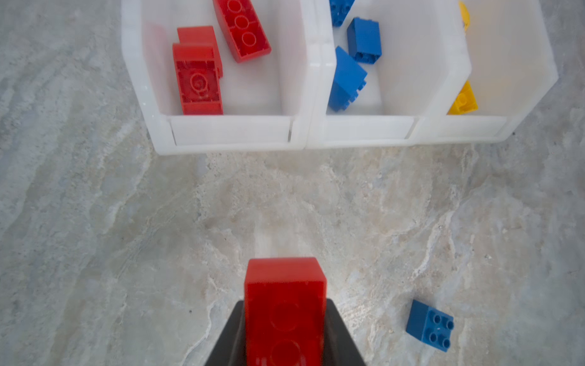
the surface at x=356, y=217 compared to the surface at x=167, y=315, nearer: the surface at x=167, y=315
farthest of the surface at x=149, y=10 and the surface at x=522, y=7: the surface at x=522, y=7
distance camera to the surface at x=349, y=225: 22.5 cm
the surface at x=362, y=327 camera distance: 21.2 cm
